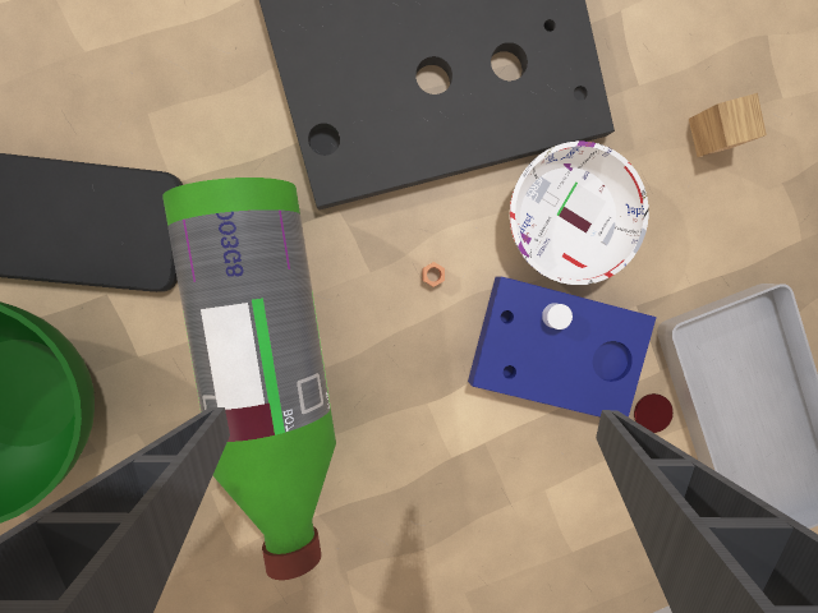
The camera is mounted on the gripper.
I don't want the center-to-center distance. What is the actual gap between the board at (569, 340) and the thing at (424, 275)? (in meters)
0.031
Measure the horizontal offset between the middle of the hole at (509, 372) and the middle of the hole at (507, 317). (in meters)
0.033
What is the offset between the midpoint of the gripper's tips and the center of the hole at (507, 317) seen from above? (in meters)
0.069
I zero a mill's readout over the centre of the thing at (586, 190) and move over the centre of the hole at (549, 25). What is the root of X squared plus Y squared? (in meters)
0.111
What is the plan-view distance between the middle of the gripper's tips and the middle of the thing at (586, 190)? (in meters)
0.129
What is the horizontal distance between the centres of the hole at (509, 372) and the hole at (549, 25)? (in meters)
0.203
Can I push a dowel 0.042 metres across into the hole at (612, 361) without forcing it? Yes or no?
no
